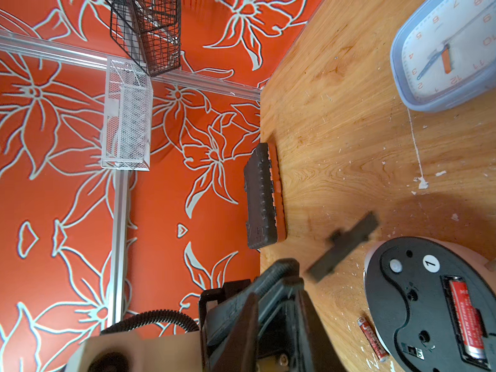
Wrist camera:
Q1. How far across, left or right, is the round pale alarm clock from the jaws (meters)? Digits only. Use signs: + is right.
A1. 0.156

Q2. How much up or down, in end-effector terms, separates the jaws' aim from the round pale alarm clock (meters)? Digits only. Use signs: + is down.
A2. -0.107

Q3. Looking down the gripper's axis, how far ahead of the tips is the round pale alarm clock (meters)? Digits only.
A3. 0.145

